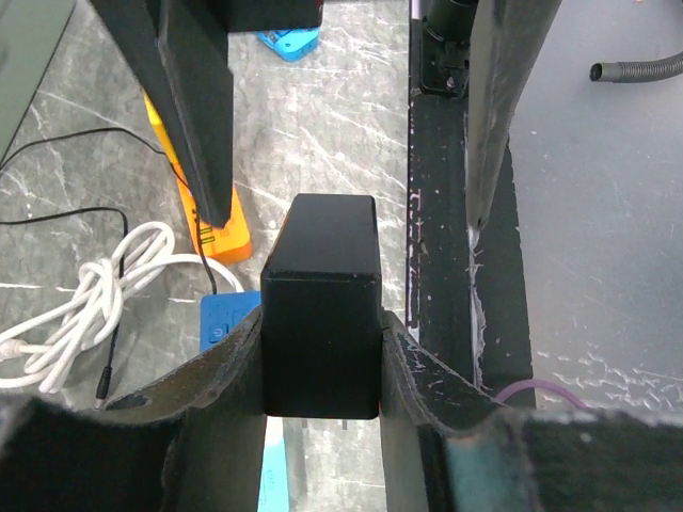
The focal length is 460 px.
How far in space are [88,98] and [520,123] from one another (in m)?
0.48

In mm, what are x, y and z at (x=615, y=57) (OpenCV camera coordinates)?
(355, -258, 588)

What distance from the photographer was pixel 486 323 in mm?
433

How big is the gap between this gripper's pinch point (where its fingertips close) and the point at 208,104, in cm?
8.0

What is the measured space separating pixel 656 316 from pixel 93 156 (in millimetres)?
590

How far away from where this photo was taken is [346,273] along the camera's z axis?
0.11 metres

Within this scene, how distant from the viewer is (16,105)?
454mm

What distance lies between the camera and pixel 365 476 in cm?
37.9

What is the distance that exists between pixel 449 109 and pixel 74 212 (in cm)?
41.1

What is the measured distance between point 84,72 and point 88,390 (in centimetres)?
34.3

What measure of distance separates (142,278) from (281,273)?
1.022 feet

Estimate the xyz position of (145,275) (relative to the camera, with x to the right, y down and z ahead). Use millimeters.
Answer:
(-163, 17, 386)

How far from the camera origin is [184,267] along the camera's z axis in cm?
43.1

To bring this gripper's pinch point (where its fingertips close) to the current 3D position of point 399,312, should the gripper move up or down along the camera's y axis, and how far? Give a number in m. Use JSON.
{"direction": "down", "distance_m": 0.034}

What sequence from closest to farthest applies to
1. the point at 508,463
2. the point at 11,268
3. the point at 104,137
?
the point at 508,463, the point at 11,268, the point at 104,137

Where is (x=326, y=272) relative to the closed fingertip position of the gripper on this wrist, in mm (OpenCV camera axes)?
(0, -14, -38)

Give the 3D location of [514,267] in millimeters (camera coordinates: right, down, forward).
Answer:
(174, 11, 458)

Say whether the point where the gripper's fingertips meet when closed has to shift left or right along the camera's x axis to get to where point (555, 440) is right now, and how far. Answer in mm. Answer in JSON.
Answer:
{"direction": "right", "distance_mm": 19}

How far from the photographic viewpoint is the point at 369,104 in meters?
0.52

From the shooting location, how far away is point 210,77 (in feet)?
0.51

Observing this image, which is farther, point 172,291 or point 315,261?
point 172,291

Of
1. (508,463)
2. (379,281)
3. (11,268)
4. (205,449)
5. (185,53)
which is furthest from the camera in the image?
(11,268)

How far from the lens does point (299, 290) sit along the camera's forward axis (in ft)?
0.37

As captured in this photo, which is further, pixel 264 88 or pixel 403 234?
pixel 264 88

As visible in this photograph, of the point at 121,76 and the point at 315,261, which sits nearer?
the point at 315,261

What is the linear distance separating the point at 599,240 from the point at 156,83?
1.564 feet

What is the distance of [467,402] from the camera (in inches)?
2.87
